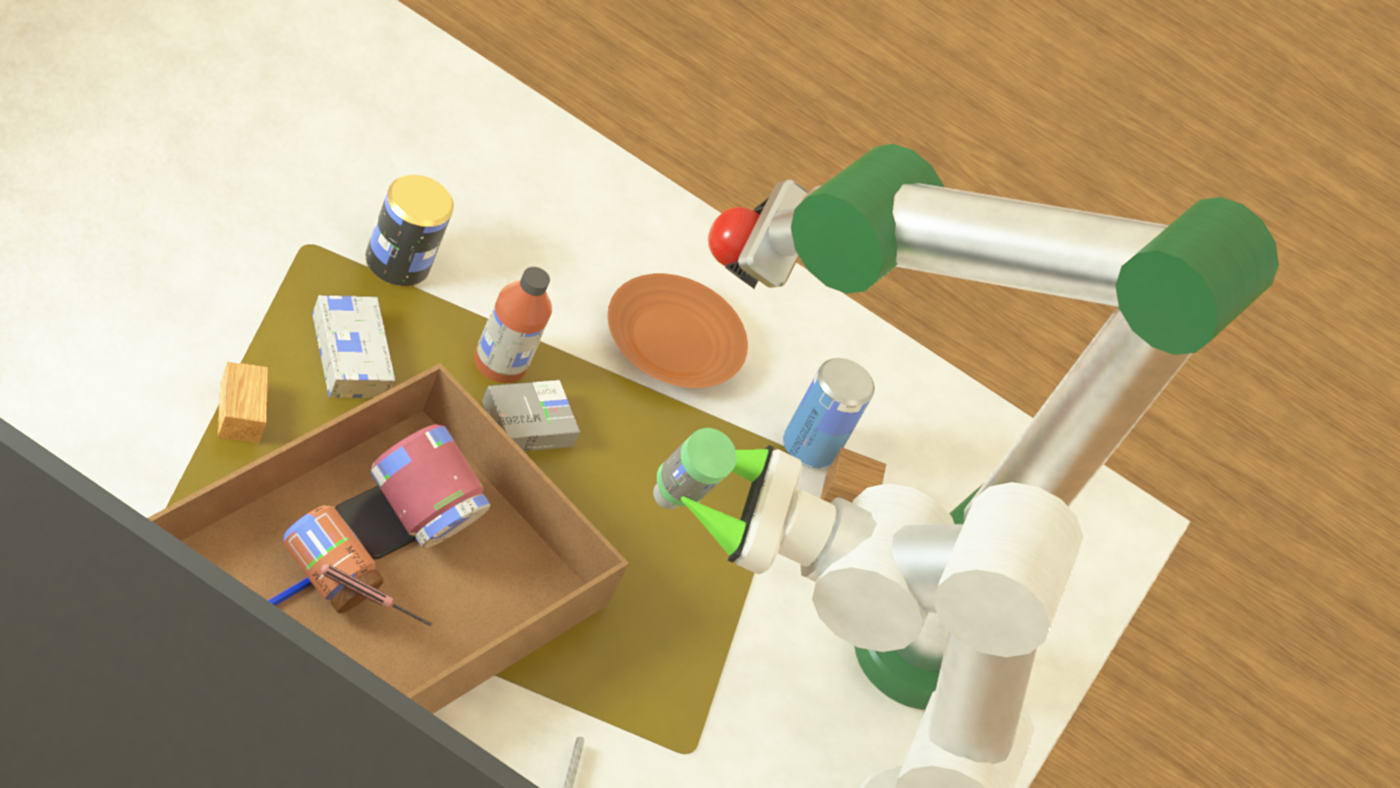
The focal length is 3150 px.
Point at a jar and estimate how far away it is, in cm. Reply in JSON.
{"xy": [430, 485], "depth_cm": 317.1}
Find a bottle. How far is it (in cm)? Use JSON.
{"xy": [515, 327], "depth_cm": 334.9}
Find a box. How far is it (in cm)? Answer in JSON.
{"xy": [353, 346], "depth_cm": 333.9}
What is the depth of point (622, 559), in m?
3.218
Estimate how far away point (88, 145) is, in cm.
344.4
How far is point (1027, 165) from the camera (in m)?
5.076
